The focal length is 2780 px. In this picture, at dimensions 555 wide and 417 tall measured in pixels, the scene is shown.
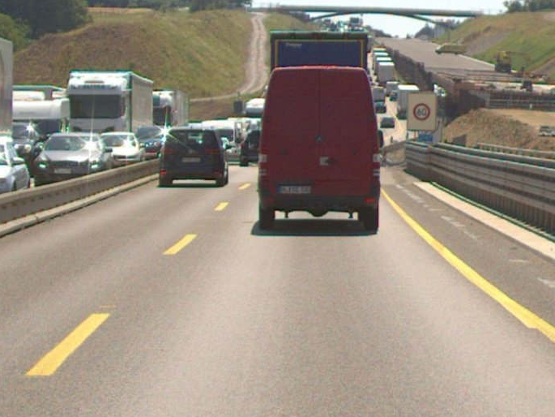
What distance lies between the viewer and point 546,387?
56.5ft

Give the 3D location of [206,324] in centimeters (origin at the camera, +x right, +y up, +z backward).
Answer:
(-58, -93, -2247)

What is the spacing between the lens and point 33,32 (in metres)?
74.7

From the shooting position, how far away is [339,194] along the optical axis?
4348 cm

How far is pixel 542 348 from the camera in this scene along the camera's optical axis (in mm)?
20391

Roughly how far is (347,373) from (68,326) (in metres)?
4.66

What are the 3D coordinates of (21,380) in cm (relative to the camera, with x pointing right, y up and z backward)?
(-160, -107, -1743)

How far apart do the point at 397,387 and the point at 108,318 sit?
651 centimetres

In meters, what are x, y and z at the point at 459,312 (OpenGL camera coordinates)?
(1.60, -0.91, -24.37)

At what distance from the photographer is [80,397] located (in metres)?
16.3

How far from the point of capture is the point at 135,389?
16943 mm

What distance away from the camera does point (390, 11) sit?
72579 mm

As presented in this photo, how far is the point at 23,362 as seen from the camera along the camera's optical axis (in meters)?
18.7

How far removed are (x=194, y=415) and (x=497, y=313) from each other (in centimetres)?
947

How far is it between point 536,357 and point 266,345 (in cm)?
210

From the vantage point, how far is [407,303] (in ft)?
84.5
